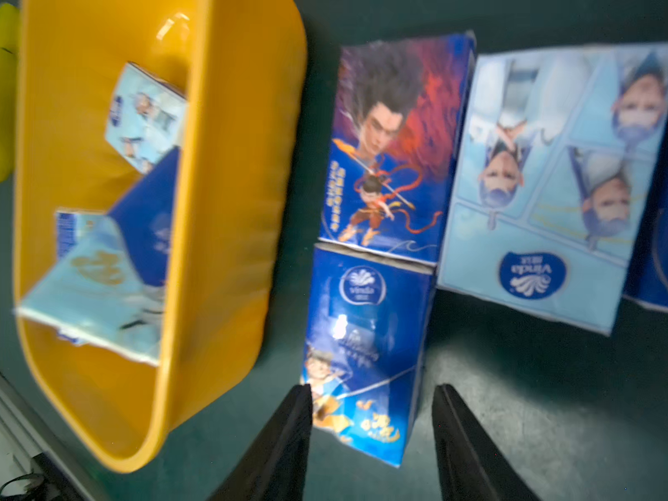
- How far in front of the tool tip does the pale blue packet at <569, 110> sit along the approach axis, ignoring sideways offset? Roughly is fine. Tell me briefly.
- Estimated 0.03 m.
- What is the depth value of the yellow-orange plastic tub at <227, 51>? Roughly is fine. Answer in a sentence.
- It's about 0.10 m away.
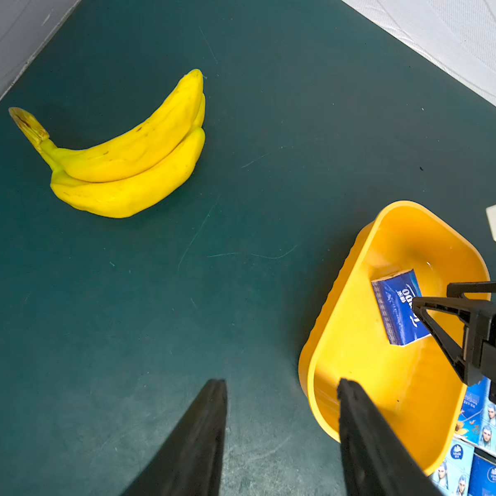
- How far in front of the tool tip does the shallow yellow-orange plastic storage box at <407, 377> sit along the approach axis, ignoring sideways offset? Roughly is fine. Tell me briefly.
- Estimated 0.17 m.
